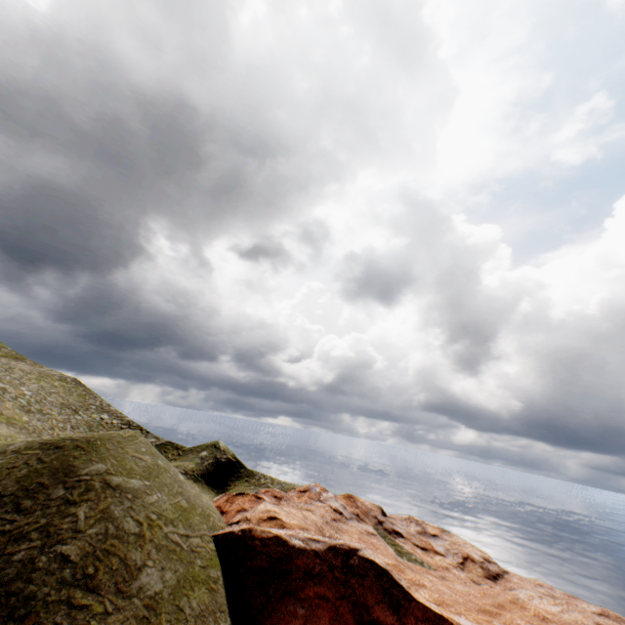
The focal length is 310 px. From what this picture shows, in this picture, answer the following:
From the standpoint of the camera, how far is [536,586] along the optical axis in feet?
117

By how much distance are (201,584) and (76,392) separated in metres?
44.7

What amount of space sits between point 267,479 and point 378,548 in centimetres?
1626

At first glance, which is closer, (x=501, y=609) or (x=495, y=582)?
(x=501, y=609)

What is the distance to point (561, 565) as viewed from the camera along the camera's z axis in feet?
243

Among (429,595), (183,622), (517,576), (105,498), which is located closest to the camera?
(183,622)

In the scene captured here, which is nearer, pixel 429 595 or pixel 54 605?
pixel 54 605

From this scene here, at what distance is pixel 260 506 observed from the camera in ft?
80.8

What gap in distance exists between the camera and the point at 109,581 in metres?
14.2

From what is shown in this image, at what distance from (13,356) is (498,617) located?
253 feet

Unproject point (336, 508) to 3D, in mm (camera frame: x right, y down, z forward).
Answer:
(2327, 19042, 30391)

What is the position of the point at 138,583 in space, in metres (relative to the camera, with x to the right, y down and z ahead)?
(-8.19, 12.73, 14.68)

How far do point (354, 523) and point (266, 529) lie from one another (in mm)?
14253

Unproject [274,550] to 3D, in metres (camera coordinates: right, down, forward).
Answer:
(-2.37, 15.02, 19.73)

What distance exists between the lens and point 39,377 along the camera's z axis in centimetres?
4675

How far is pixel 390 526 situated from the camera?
118 ft

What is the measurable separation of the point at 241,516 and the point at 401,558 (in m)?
19.4

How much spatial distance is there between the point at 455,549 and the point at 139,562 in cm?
3778

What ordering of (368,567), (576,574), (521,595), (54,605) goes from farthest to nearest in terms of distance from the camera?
(576,574)
(521,595)
(368,567)
(54,605)

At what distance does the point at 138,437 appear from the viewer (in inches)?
906

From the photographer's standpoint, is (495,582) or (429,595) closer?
(429,595)

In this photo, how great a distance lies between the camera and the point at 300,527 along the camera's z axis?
22875 mm

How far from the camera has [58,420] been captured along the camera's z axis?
39188 mm
